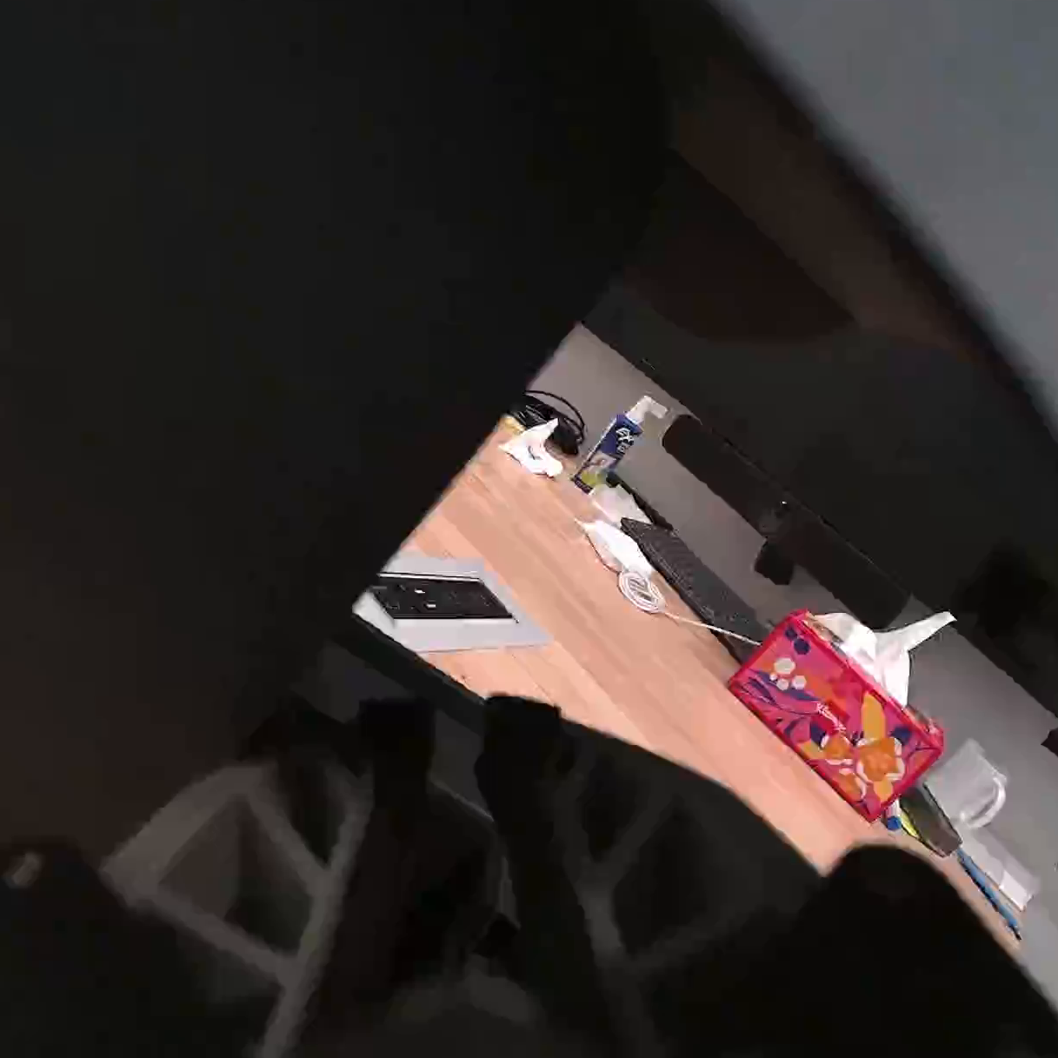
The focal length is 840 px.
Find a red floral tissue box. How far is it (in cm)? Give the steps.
Pixel: (798, 682)
Endpoints: (764, 642), (914, 783)
Apparent size = √((914 - 764)² + (783 - 642)²) = 206 px
Real size ≈ 22.8 cm
Distance = focal length × real size / apparent size = 840 × 22.8 / 206 = 93.0 cm
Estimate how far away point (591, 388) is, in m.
1.68
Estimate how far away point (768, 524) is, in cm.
132.1
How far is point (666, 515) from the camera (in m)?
1.54
